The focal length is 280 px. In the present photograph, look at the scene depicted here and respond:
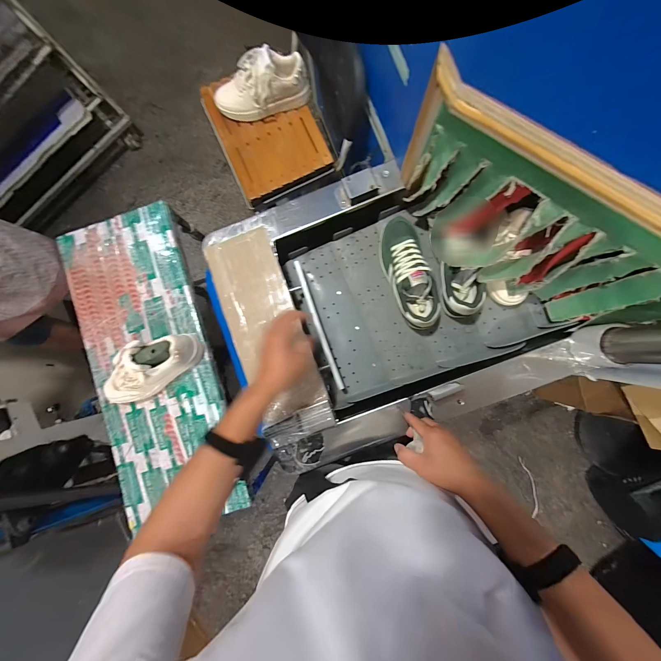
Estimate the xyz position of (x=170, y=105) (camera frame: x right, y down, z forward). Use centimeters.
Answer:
(-82.9, -116.5, 145.4)

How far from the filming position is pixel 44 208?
4.260 feet

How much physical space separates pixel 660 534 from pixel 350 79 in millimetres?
1892

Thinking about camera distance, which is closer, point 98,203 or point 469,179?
point 469,179

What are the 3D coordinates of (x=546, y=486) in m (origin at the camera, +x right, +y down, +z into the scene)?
(0.986, 0.709, 1.279)

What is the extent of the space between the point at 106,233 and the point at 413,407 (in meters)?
0.902

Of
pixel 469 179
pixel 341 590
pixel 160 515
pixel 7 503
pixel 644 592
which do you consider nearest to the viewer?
pixel 341 590

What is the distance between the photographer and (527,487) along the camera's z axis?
129.0 cm

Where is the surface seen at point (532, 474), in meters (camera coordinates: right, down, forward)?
(0.929, 0.659, 1.288)

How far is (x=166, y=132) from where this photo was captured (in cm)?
145.8

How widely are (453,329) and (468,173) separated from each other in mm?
324

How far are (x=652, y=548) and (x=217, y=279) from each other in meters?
1.871

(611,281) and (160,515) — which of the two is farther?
(611,281)

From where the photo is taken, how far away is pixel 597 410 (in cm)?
100.4

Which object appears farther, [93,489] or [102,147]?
[102,147]

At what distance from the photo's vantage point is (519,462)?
129.8 centimetres

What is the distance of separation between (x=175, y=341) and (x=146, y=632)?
49.7cm

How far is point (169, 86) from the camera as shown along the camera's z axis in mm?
1474

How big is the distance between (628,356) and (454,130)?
0.506 metres

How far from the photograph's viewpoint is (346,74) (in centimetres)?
66.7

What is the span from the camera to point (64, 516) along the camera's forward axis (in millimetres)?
799

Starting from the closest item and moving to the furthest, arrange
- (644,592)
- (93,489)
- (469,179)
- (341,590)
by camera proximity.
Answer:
(341,590) → (469,179) → (93,489) → (644,592)

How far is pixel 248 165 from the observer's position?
2.665ft
